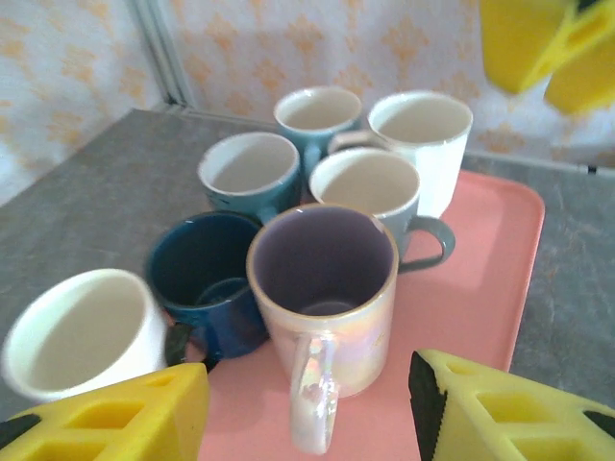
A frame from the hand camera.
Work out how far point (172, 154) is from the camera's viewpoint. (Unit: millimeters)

527 mm

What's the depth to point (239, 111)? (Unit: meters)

0.675 m

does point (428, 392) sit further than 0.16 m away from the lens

Nope

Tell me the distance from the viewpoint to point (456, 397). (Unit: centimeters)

6.5 cm

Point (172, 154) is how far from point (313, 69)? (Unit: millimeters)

240 mm

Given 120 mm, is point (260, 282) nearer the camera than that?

Nope

